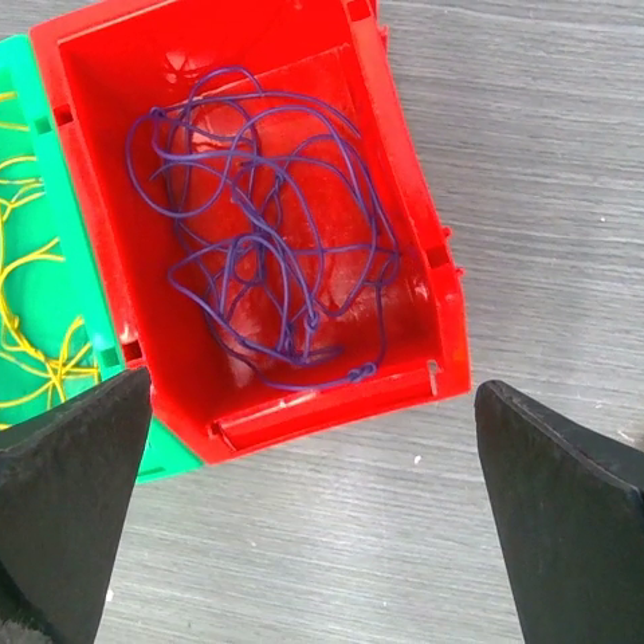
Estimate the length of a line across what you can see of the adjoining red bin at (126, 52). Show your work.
Real size ≈ 11.7 cm
Edges: (95, 252), (414, 158)
Apparent size = √((414 − 95)² + (252 − 158)²) = 333 px
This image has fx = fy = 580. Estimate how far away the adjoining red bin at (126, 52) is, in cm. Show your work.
Distance from the camera = focal length × real size ÷ apparent size = 580 × 11.7 ÷ 333 = 20.4 cm
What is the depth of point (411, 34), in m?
0.271
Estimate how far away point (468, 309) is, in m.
0.272
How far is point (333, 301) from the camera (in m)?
0.278
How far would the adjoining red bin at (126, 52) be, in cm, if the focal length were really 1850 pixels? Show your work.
Distance from the camera = focal length × real size ÷ apparent size = 1850 × 11.7 ÷ 333 = 65.0 cm
